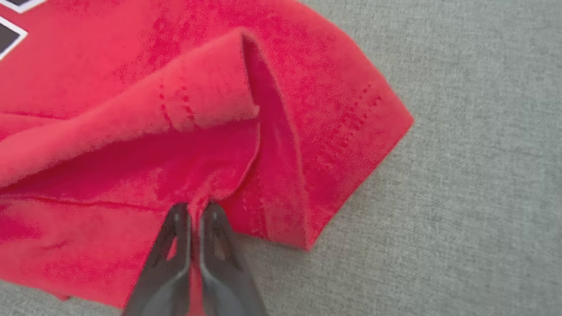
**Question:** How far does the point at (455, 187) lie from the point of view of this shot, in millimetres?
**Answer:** about 136 mm

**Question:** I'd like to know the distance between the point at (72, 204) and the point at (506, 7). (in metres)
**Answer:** about 0.206 m

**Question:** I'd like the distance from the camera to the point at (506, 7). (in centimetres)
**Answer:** about 18.7 cm

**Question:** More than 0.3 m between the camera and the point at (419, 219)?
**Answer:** nope

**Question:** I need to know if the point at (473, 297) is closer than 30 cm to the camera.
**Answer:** yep

